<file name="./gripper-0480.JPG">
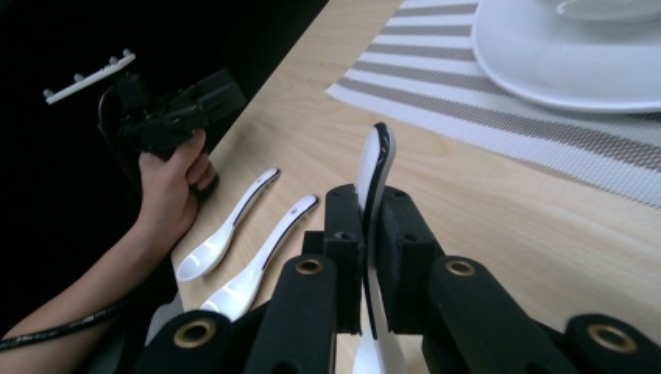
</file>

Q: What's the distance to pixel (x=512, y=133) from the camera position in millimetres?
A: about 190 millimetres
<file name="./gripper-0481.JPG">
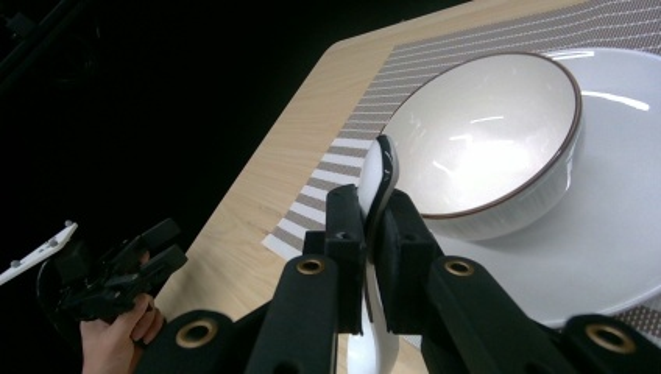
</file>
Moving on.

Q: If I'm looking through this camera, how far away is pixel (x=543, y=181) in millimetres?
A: about 146 millimetres
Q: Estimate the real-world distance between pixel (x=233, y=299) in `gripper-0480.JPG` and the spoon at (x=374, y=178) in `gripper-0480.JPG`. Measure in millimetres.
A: about 201 millimetres
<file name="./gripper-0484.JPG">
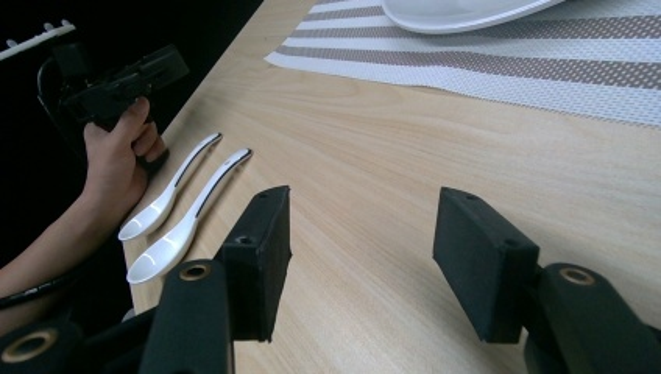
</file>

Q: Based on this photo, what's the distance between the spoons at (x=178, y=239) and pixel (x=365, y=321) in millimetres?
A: about 179 millimetres
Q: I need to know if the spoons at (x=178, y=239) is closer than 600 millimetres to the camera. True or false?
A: true
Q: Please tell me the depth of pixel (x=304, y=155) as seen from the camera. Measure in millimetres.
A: about 234 millimetres
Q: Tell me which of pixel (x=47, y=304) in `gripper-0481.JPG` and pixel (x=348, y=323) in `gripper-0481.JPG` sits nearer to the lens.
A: pixel (x=348, y=323) in `gripper-0481.JPG`
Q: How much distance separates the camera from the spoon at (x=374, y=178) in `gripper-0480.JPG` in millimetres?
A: about 91 millimetres
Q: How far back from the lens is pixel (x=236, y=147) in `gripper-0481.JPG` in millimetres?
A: about 1078 millimetres
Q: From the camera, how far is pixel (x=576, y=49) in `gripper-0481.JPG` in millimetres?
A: about 233 millimetres
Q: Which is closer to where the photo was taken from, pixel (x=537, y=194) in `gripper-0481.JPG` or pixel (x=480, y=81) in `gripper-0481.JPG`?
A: pixel (x=537, y=194) in `gripper-0481.JPG`
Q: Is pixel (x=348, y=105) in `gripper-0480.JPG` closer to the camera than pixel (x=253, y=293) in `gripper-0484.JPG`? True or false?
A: false
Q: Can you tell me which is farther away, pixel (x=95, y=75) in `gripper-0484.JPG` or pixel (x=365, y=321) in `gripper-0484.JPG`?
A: pixel (x=95, y=75) in `gripper-0484.JPG`
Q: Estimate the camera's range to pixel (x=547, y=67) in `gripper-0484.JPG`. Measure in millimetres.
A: about 149 millimetres
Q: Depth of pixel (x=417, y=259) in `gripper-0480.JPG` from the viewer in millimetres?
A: about 73 millimetres
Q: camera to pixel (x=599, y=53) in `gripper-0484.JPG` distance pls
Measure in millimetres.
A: about 138 millimetres
